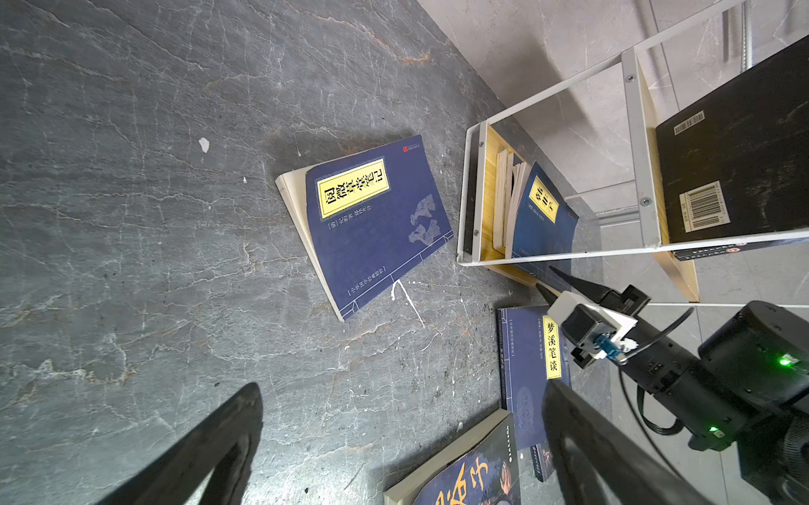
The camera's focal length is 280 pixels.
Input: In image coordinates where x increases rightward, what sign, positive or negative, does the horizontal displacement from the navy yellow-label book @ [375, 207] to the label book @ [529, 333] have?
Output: positive
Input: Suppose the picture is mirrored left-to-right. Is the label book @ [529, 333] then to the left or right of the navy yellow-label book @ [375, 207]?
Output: left
